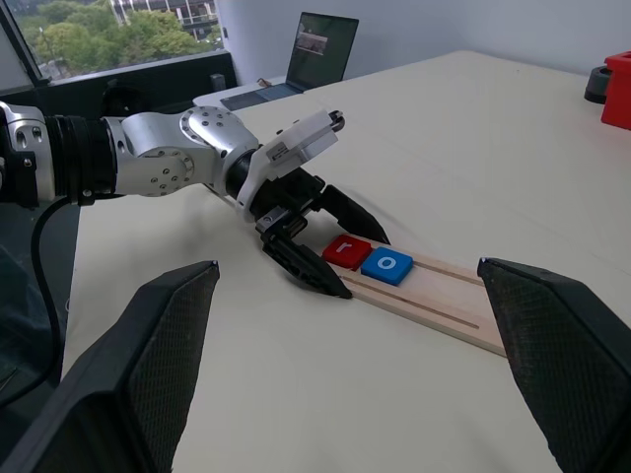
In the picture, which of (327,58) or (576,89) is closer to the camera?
(576,89)

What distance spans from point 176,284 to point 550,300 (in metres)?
0.073

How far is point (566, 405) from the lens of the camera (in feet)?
0.229

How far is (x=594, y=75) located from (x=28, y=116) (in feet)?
2.113

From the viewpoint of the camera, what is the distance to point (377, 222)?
1.083 ft

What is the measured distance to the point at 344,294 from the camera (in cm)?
28.4

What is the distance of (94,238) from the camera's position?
38.7 cm

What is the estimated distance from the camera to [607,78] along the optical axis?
0.504 m

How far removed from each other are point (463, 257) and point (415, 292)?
5.9 cm

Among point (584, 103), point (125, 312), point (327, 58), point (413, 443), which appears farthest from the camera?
point (327, 58)

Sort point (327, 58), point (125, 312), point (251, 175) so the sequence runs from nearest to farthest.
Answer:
point (125, 312), point (251, 175), point (327, 58)

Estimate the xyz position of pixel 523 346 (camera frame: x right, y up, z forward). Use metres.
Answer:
(0.046, -0.024, 0.084)

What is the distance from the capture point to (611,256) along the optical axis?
29.0 cm

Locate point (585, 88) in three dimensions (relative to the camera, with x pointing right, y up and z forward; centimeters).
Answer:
(40.8, 22.0, 57.1)

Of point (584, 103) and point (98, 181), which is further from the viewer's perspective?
point (584, 103)

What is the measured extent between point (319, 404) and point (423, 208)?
21.6cm

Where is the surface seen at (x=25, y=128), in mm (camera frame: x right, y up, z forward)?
(-190, 72, 256)

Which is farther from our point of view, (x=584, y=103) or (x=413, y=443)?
(x=584, y=103)

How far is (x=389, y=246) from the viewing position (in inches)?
12.50

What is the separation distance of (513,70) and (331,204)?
54.4cm

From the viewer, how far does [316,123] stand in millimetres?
268

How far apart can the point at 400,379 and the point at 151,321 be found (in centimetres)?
19.3

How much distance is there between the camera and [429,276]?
28.9cm
